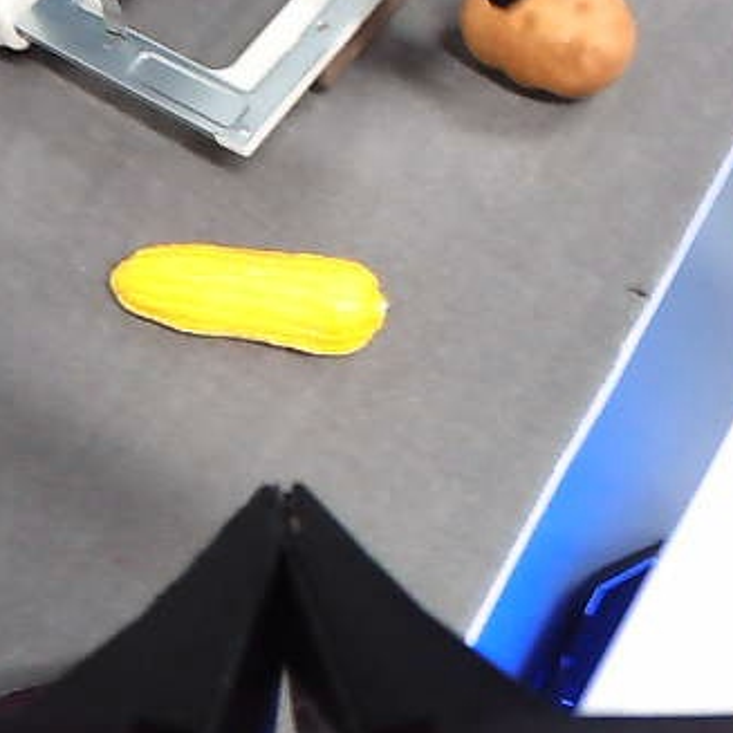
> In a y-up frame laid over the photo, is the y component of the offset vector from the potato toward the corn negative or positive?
negative
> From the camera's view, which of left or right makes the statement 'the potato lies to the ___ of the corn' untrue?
left
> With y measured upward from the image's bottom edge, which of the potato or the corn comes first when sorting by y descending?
the potato
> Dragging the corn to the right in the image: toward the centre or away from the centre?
toward the centre
